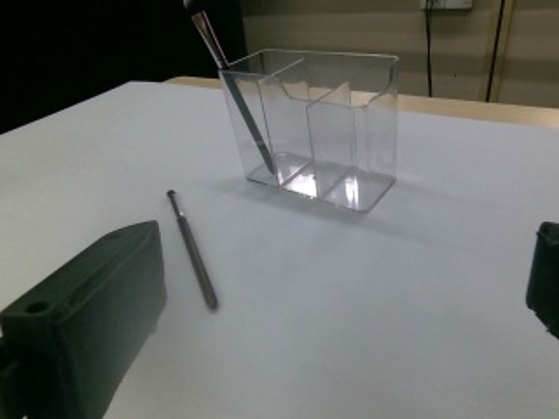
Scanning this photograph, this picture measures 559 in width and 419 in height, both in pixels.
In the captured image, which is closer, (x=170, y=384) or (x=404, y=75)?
(x=170, y=384)

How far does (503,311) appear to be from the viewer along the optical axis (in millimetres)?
194

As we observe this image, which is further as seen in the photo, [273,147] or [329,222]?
[273,147]

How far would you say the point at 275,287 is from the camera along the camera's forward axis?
0.238 meters

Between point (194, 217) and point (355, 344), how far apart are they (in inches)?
6.88

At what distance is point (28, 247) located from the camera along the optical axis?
320mm

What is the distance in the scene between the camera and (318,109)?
254mm

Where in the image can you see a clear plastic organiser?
[317,128]

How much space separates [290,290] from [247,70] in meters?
0.190

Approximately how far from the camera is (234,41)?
1.386 m

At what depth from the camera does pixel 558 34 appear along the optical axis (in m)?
1.139

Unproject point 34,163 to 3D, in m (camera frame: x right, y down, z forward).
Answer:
(-0.282, -0.053, 0.459)

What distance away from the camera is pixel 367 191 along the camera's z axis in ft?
0.899

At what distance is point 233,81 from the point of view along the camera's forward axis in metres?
0.290

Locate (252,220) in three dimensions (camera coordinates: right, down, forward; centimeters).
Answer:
(-2.0, 0.9, 29.9)

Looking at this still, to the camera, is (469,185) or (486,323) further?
(469,185)

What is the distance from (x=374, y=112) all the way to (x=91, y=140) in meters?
0.384

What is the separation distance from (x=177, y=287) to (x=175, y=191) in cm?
12.6
